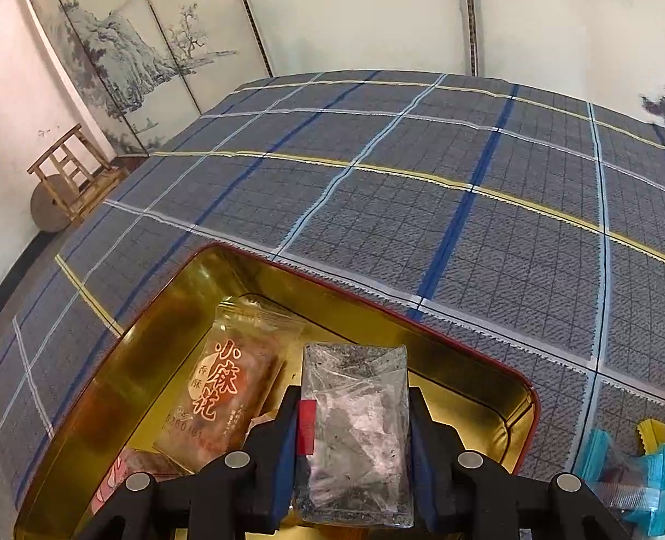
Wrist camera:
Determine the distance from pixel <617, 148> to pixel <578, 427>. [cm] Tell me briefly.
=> Pixel <617, 148> and pixel <578, 427> are 29.6 centimeters apart.
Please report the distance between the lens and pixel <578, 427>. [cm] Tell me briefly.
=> Measured from the camera, pixel <578, 427> is 11.0 centimeters away.
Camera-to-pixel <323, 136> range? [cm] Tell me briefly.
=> Measured from the camera, pixel <323, 136> is 32.7 centimeters away.
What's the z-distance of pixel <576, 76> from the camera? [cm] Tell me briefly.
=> The z-distance from the camera to pixel <576, 76> is 38.4 centimeters.
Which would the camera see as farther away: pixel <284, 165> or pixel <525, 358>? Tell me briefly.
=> Of pixel <284, 165> and pixel <525, 358>, the one farther from the camera is pixel <284, 165>.
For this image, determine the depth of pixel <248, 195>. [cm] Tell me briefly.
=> Relative to the camera, pixel <248, 195> sits at a depth of 28.5 centimeters.
